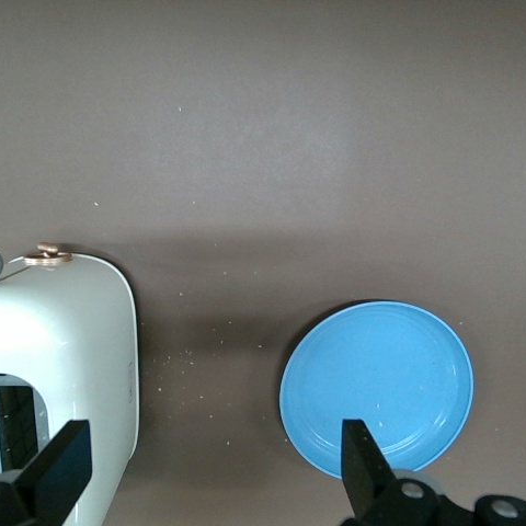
Distance from the jaw tips to the toaster at (35, 336) along the approach axis in inches? Answer in JSON.
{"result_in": 4.0}
Where is the toaster at (35, 336) left-right relative to the gripper fingers, and how far in inches? Answer in JSON. Count right as positive.
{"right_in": -4.8}
I need to line up with the blue plate at (380, 362). How far sideways in inches? Answer in JSON. Positive means right.
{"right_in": 6.0}
How far is it, along the gripper's heading, from the fingertips to the blue plate at (380, 362) in inches? Answer in JSON.
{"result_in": 10.8}
